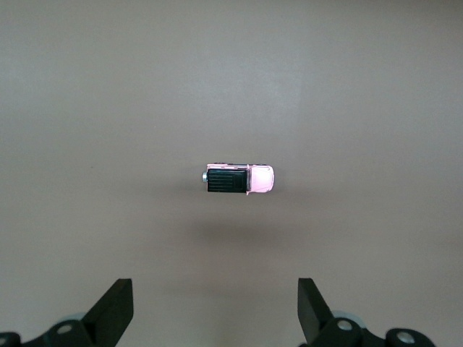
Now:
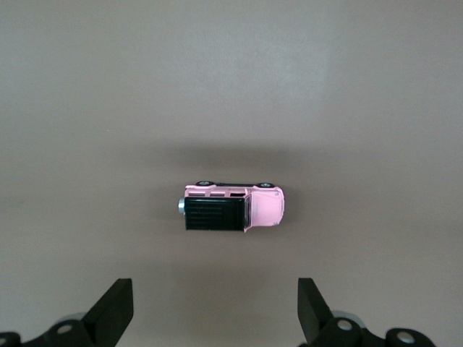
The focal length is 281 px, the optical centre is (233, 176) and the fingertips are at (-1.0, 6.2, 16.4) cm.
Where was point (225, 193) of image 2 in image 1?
[234, 168]
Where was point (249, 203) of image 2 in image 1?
[250, 174]
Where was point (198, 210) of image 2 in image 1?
[216, 177]
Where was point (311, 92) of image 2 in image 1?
[291, 102]
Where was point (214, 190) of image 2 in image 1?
[226, 166]
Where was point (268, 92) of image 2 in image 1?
[263, 103]
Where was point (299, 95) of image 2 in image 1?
[284, 104]
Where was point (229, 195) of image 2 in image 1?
[237, 168]
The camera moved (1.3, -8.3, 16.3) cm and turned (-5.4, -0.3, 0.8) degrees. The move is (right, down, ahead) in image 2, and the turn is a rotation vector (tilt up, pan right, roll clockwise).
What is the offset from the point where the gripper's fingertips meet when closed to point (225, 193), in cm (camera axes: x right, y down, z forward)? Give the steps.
Match in image 1: (234, 168)
Lens distortion: small
Corrected for the turn = (234, 168) rotated by (5.4, 0.3, -0.8) degrees = (235, 141)
Parallax in y = 141 - 193 = -52 px
Pixels from centre = 141 - 176 = -35 px
Depth = (focal length · move down - pixels from centre · move ahead) / parallax = (281 · (-8.3) - (-35) · 16.3) / (-52) = (-2332.3 - (-570.5)) / (-52) = -1761.8 / (-52) = 33.9 cm
Right of the camera = (x - centre x) · depth / focal length = (225 - 233) · 33.9 / 281 = -1.0 cm
Down from the camera = (y - centre y) · depth / focal length = (193 - 176) · 33.9 / 281 = 2.1 cm
Offset = (right, down, depth) - fingertips = (-1.0, 2.1, 33.9) - (-1.0, 6.2, 16.4) = (0.0, -4.1, 17.5) cm
Would the fingertips close on that exact spot? no
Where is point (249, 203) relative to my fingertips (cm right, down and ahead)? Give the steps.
Match in image 1: (250, 174)
Lens distortion: small
Corrected for the turn = (250, 174) rotated by (5.4, 0.3, -0.8) degrees = (251, 147)
Parallax in y = 147 - 203 = -56 px
Pixels from centre = 147 - 176 = -29 px
Depth = (focal length · move down - pixels from centre · move ahead) / parallax = (281 · (-8.3) - (-29) · 16.3) / (-56) = (-2332.3 - (-472.7)) / (-56) = -1859.6 / (-56) = 33.2 cm
Right of the camera = (x - centre x) · depth / focal length = (249 - 233) · 33.2 / 281 = 1.9 cm
Down from the camera = (y - centre y) · depth / focal length = (203 - 176) · 33.2 / 281 = 3.2 cm
Offset = (right, down, depth) - fingertips = (1.9, 3.2, 33.2) - (-1.0, 6.2, 16.4) = (2.9, -3.0, 16.8) cm
Would the fingertips close on that exact spot? no
